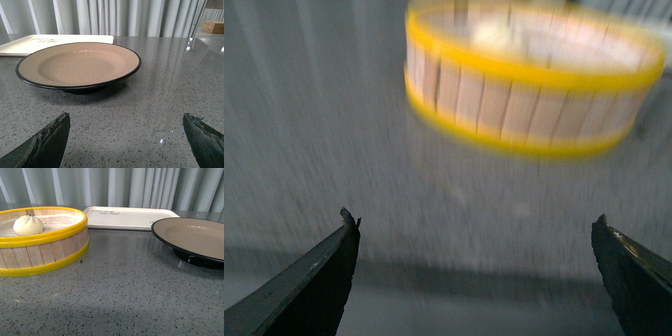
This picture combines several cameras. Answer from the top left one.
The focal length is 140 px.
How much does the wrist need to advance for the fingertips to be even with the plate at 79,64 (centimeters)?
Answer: 22.0 cm more.
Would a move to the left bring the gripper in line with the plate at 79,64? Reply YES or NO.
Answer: YES.
